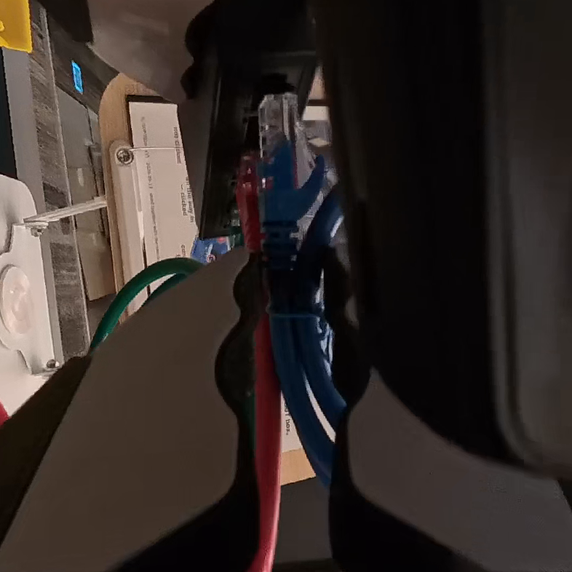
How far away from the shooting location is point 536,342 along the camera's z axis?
4.0 cm

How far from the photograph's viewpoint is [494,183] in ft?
0.118

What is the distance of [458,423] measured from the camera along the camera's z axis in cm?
4.5

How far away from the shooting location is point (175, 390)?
3.50 inches

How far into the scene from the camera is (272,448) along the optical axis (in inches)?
5.19

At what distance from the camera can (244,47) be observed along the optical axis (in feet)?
0.426

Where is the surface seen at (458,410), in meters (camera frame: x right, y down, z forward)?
(0.013, 0.009, 0.044)

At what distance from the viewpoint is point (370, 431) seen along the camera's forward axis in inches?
3.19

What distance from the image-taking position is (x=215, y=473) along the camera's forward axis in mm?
75

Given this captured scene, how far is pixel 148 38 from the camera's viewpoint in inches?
5.19
